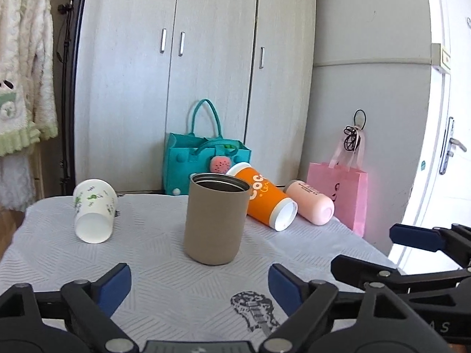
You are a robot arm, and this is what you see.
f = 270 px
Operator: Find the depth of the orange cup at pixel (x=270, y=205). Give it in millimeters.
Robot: about 445 millimeters
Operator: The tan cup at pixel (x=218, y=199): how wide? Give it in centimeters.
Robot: about 7.2 centimeters
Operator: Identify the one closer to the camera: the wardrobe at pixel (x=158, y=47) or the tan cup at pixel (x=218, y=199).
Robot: the tan cup
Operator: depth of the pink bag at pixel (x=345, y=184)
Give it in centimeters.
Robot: about 93.4 centimeters
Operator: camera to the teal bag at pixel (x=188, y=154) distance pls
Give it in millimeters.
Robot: about 877 millimeters
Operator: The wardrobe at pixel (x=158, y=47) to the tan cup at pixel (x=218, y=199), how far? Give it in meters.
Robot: about 0.843 meters
